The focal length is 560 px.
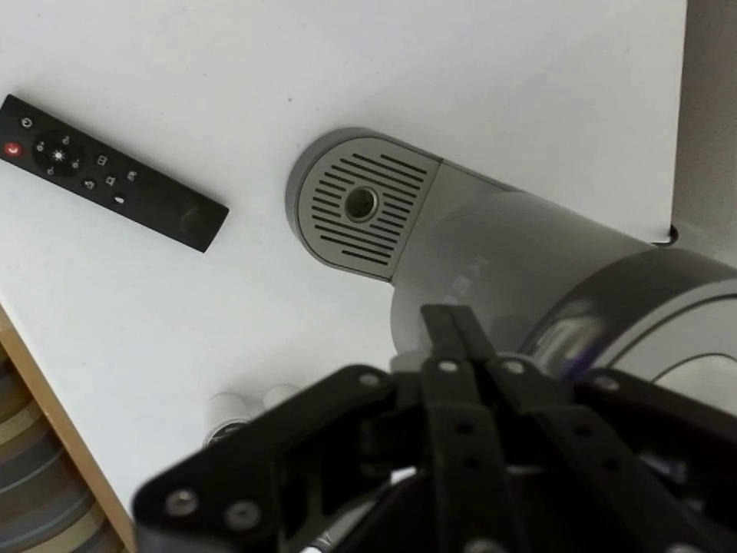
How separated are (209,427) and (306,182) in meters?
0.211

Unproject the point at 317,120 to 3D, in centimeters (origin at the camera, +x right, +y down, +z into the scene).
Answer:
(-3.9, -11.7, 42.3)

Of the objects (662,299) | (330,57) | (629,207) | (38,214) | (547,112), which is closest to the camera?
(662,299)

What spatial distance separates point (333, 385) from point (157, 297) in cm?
34.6

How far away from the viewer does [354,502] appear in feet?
0.381

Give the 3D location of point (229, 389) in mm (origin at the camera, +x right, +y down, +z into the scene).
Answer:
(-121, 98, 485)

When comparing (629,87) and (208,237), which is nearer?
(208,237)

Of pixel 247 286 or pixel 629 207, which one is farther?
pixel 629 207

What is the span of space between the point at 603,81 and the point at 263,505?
52.0cm

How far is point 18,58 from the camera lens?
0.334 metres

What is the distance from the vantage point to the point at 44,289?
1.288 feet

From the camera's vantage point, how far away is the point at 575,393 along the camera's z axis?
4.85 inches

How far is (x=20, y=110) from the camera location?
33.4 cm

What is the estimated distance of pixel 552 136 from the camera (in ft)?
1.677

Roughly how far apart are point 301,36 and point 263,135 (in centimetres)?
7.3

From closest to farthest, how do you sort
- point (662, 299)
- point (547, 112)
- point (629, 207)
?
1. point (662, 299)
2. point (547, 112)
3. point (629, 207)

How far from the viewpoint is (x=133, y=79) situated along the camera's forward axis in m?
0.363

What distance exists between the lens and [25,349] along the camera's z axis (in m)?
0.420

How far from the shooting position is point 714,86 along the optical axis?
0.731m

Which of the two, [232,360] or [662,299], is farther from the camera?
[232,360]

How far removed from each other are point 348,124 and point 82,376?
0.284m

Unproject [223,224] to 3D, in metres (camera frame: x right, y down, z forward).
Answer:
(-0.111, -0.039, 0.426)

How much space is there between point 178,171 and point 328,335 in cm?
19.3
